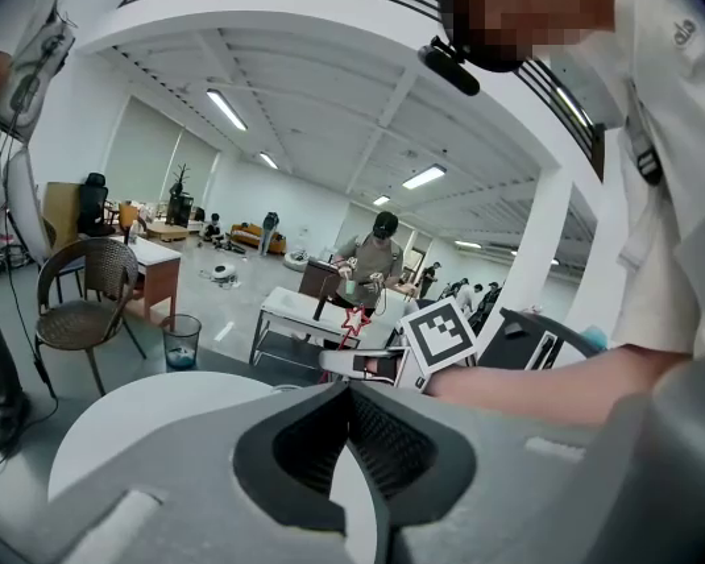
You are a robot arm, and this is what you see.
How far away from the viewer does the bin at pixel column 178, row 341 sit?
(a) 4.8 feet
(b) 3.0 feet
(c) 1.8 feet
(b) 3.0 feet
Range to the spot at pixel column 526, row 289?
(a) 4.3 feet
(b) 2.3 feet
(a) 4.3 feet
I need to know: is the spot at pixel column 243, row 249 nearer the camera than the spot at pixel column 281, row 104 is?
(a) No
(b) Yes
(a) No
